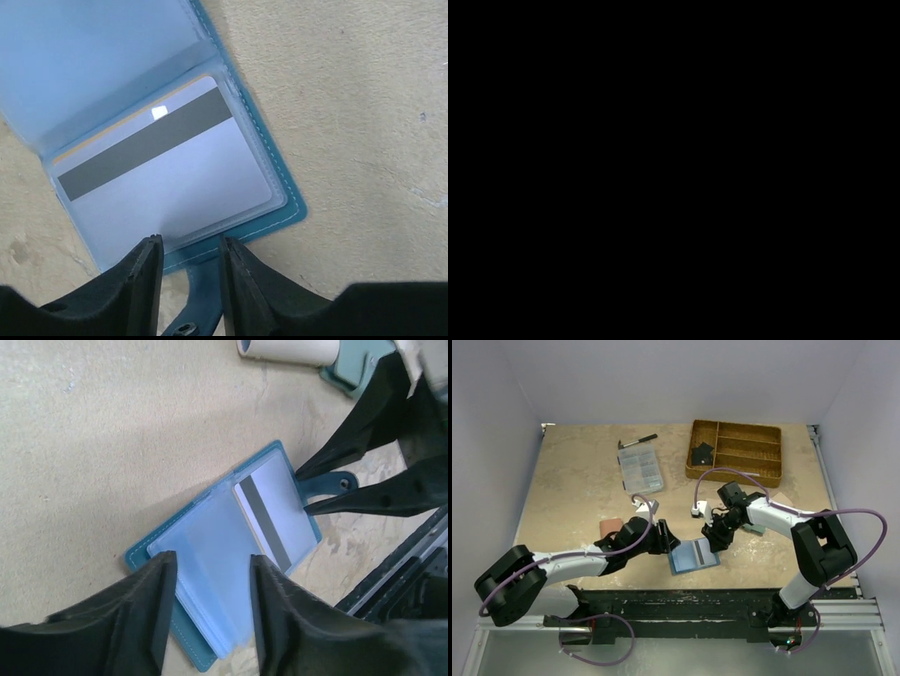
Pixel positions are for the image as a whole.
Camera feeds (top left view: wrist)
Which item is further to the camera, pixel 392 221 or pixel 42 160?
pixel 42 160

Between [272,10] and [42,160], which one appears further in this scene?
[42,160]

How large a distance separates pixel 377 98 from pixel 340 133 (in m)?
0.018

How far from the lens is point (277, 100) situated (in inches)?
5.68

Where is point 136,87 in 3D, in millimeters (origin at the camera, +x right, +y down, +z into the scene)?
(-35, -32, 139)

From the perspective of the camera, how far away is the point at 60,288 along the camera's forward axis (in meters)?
0.189

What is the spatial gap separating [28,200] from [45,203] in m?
0.010

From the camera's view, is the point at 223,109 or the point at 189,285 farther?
the point at 189,285

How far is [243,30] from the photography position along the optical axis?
14.1cm

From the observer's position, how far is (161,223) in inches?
6.14

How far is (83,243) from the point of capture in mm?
168

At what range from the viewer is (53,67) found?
137mm

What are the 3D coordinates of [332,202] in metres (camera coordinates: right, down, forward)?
(0.043, 0.014, 0.149)

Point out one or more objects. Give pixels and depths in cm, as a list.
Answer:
- greyish card (169, 176): 15.0 cm
- card holder (85, 52): 13.3 cm

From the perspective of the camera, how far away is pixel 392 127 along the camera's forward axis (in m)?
0.138

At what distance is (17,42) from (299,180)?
0.126m

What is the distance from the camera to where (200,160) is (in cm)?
14.6

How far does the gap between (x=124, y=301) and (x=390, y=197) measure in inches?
4.38
